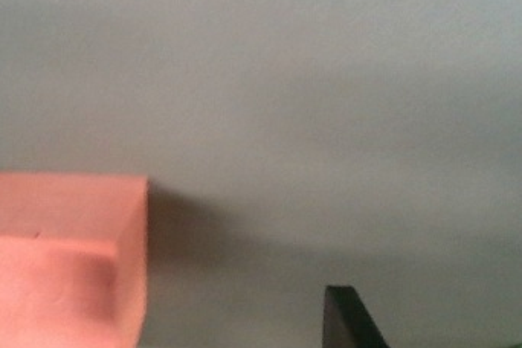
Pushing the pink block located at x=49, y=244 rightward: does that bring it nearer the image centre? yes
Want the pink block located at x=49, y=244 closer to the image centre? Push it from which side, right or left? left
